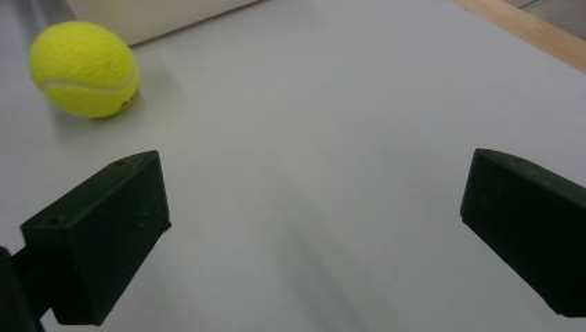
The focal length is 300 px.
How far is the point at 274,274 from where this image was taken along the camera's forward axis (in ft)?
0.572

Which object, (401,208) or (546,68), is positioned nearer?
(401,208)

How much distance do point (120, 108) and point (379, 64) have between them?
0.226 meters

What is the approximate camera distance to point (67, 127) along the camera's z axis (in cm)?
23.6

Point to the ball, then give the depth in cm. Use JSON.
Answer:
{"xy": [84, 71], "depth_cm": 19.7}

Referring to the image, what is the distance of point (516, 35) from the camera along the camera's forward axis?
325 mm

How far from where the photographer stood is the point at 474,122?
0.793ft

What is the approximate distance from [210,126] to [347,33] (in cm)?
17.5

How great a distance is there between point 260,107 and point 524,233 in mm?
207

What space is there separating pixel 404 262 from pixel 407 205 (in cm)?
3.9

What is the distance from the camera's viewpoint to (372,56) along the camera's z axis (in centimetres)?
28.9

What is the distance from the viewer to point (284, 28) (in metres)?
0.313

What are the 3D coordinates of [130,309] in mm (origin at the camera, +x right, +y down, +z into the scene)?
(-89, 79, 163)

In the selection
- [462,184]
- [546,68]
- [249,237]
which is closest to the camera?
[249,237]

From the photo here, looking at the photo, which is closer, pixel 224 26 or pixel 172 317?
pixel 172 317

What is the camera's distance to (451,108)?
0.821 ft

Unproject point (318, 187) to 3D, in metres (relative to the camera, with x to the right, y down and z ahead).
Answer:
(0.018, 0.015, 0.207)

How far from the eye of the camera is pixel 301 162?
21.9 centimetres
